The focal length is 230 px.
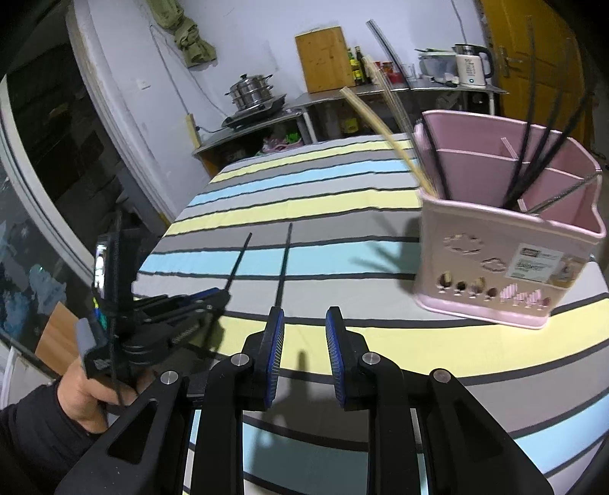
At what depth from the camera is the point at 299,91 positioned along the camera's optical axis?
1287mm

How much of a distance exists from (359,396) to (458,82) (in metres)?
1.331

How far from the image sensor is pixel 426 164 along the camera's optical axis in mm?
124

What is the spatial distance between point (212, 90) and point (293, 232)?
5.528 ft

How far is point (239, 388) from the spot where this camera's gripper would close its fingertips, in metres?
0.066

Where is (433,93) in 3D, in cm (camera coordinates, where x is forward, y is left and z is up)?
(96.7, -77.1, 94.7)

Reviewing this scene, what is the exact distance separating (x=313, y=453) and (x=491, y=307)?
0.176m

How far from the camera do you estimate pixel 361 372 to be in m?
0.073

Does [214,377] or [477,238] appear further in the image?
[477,238]

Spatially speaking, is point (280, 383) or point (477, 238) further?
point (280, 383)

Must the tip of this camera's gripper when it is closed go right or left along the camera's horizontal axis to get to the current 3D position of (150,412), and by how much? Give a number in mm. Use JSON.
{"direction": "left", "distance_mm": 51}

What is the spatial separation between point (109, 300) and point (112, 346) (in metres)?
0.034

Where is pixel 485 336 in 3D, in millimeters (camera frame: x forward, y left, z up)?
(137, -148, -66)

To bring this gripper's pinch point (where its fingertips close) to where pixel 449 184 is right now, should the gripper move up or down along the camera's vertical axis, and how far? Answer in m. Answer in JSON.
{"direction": "up", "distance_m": 0.086}

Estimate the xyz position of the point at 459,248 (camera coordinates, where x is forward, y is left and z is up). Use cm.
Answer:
(12.3, -9.9, 0.4)

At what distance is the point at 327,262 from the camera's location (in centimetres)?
25.3

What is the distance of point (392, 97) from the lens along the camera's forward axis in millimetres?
105

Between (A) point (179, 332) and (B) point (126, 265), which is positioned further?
(A) point (179, 332)

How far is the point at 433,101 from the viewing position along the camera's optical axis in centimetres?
101.7

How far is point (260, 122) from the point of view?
1080mm

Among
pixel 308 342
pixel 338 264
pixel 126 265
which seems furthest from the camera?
pixel 338 264

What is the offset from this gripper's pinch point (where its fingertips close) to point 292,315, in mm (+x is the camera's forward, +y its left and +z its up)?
(90, 10, -21)

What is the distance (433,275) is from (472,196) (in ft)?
0.214

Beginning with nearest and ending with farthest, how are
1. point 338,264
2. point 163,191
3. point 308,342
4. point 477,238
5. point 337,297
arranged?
point 477,238 < point 308,342 < point 337,297 < point 338,264 < point 163,191

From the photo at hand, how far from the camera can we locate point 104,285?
118 mm

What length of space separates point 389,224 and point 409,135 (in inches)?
6.03

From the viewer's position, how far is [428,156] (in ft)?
0.416
